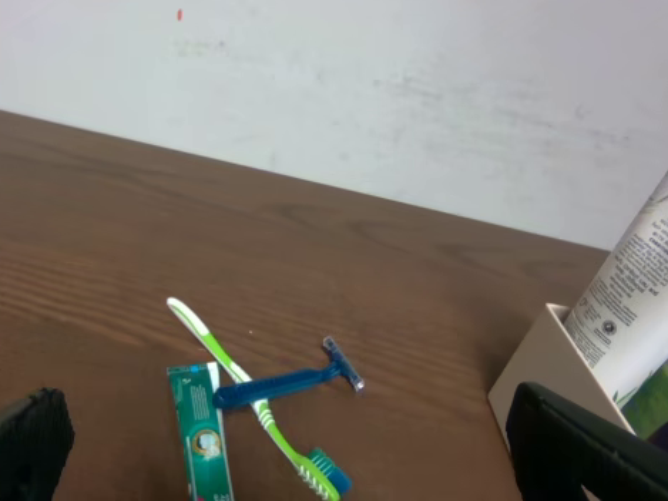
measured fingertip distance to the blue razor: 20.0 cm
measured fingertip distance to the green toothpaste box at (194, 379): 21.1 cm
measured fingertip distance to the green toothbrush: 18.5 cm
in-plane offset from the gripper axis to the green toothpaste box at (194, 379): left: 5.3 cm, down: 13.2 cm
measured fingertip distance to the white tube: 24.9 cm
